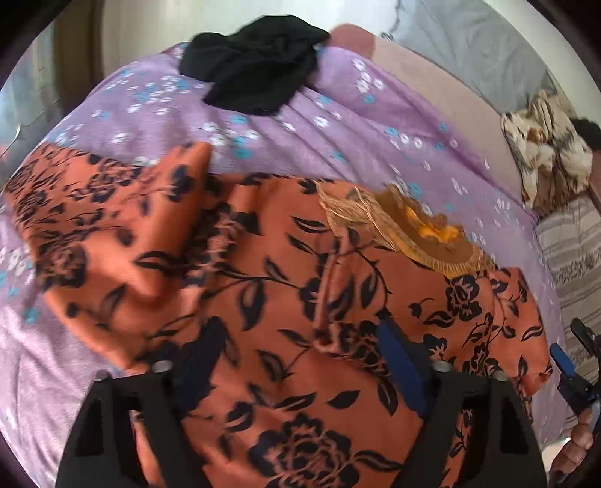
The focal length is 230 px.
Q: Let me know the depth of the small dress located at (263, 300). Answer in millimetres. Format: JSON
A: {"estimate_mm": 156}
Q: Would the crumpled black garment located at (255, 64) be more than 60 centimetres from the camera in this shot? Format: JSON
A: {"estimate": false}
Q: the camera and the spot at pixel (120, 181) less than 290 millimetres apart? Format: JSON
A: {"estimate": true}
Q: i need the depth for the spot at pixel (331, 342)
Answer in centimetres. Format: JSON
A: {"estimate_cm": 14.5}
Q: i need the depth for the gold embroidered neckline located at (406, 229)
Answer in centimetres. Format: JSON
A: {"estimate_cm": 22.7}
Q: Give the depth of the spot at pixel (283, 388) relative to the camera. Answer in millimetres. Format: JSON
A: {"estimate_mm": 130}
